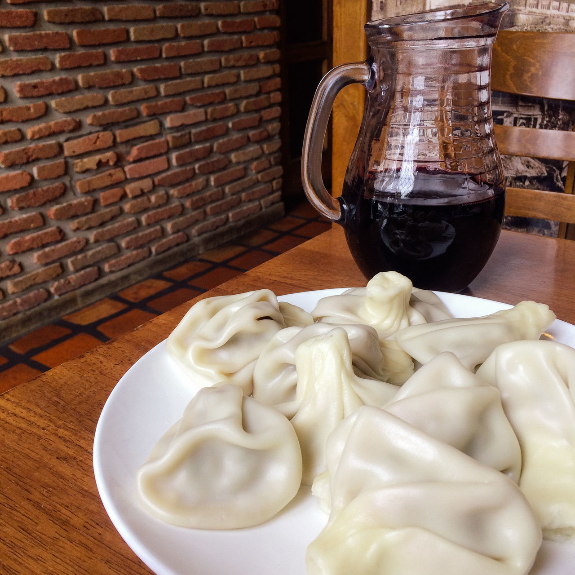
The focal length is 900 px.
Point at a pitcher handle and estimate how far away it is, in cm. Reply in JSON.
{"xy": [320, 130], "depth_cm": 64.4}
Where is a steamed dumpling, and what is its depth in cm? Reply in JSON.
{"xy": [222, 464], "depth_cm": 47.2}
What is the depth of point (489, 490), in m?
0.425
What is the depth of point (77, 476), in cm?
50.2
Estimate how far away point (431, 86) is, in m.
0.591
